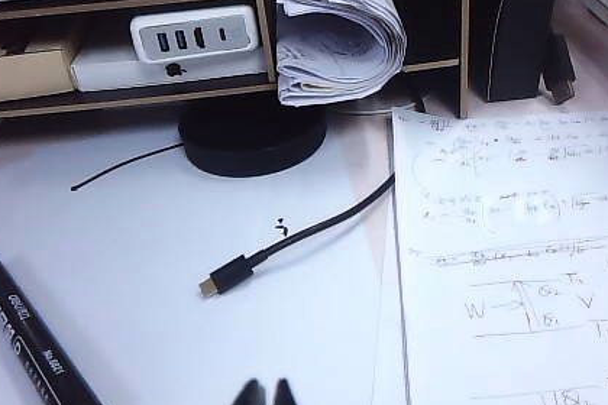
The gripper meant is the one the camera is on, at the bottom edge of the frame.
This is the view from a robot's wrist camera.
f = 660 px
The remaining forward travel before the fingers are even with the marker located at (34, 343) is 13cm.
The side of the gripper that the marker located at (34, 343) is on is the left.
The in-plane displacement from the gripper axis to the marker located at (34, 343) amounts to 12cm to the left and 15cm down.
